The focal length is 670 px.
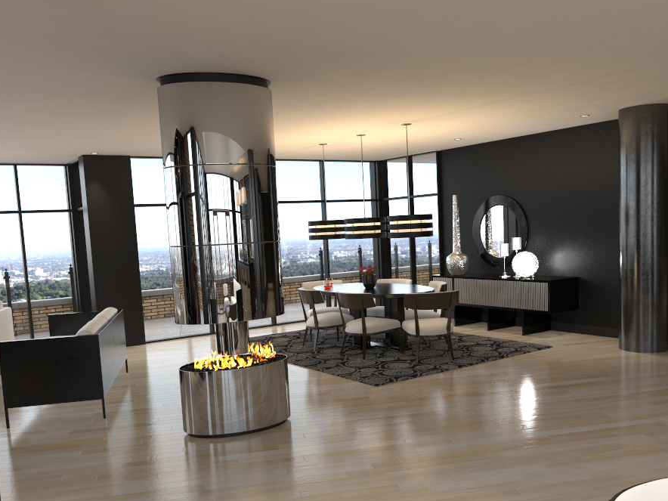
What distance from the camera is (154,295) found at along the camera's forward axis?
10.0m

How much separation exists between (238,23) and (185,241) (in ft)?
5.75

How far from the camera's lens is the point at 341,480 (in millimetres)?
4059

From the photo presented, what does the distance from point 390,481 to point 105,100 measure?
3973 mm

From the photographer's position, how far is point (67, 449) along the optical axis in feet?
16.4

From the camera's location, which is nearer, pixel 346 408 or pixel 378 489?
pixel 378 489

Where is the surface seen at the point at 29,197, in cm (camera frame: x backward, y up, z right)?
(-1018, 78, -456)

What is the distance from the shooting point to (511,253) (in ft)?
32.0

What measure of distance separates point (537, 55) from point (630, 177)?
125 inches

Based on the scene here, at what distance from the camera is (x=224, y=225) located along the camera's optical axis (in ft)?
16.5

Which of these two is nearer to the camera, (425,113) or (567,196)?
(425,113)

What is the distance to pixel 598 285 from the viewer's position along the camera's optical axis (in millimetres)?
8599

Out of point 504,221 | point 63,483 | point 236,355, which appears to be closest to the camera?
point 63,483

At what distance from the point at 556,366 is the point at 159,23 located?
5179 millimetres

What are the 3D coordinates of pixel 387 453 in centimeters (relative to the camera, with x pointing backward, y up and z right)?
(-453, -140, 37)

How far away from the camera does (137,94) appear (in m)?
5.65

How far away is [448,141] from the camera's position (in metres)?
9.84

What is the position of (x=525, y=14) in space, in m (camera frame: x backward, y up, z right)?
(-3.95, 1.35, 1.11)

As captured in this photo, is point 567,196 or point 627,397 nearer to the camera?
point 627,397

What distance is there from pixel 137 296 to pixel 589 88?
6.64 m

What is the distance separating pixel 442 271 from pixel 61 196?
6123 millimetres

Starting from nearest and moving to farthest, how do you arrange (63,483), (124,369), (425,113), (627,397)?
(63,483) < (627,397) < (425,113) < (124,369)

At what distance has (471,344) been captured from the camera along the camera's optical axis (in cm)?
838
